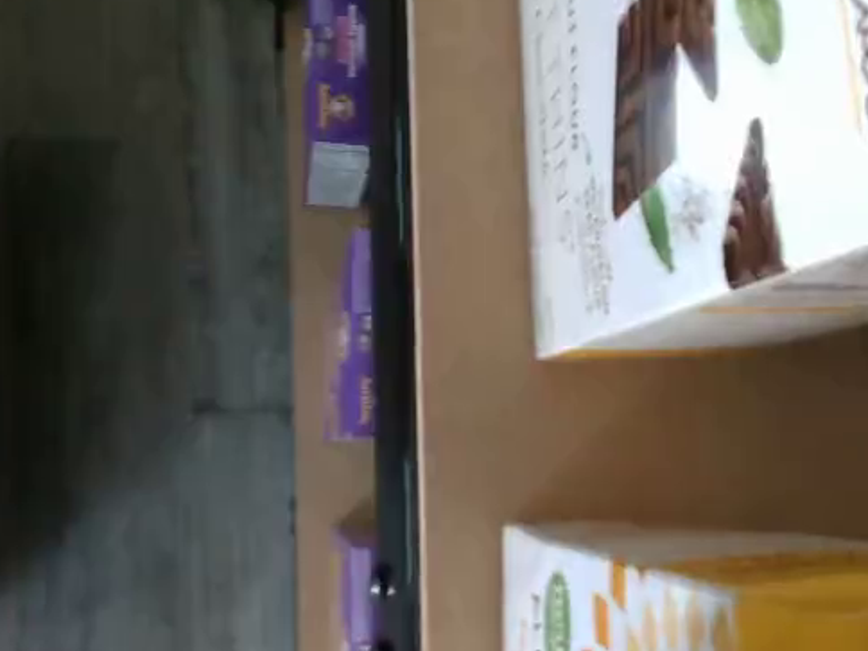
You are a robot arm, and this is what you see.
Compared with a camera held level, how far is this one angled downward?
79 deg

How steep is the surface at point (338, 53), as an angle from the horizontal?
8 deg

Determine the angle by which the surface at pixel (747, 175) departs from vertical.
1 deg

